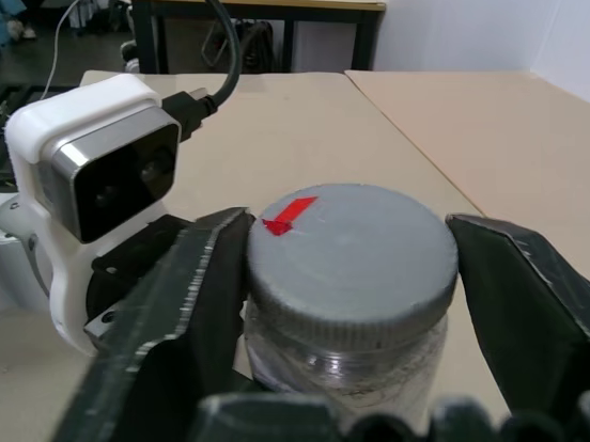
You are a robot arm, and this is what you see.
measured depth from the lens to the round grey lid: 91 millimetres
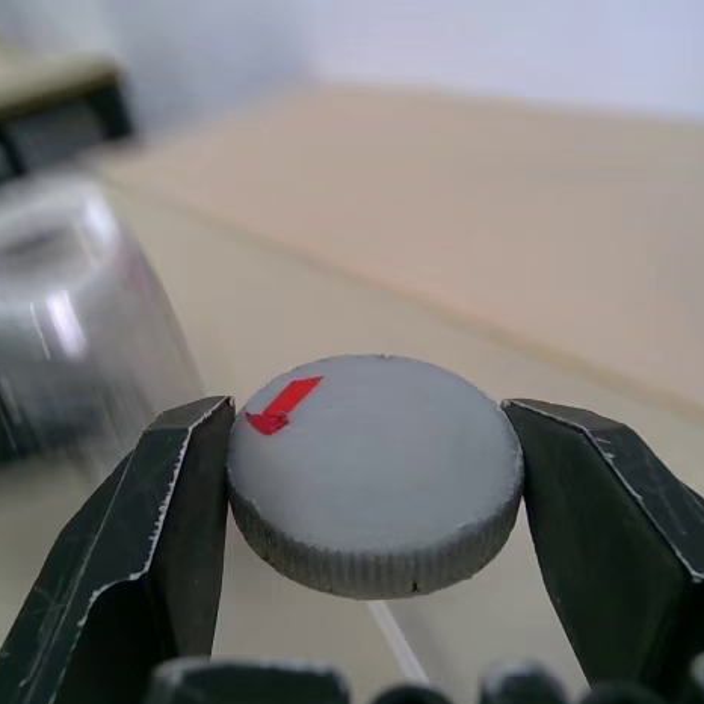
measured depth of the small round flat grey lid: 89 millimetres
